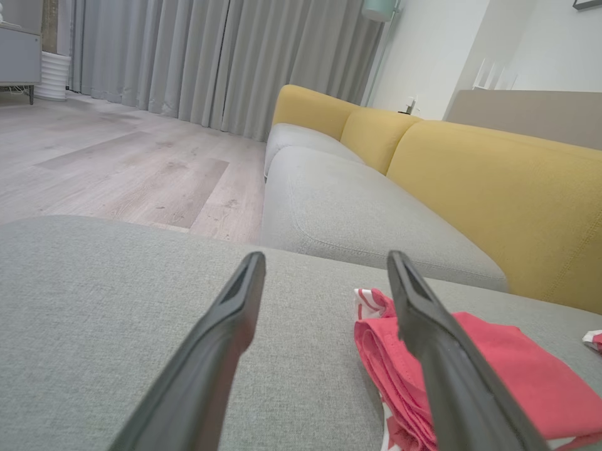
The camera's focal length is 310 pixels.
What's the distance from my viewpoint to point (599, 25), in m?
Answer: Maybe 1.193 metres.
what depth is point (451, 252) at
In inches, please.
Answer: Somewhere near 26.7 inches.
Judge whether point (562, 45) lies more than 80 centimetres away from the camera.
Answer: Yes.
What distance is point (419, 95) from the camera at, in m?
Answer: I'd say 2.138 metres.
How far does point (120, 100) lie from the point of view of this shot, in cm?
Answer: It's 331.3 centimetres away.
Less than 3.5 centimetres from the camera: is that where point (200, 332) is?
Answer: No.
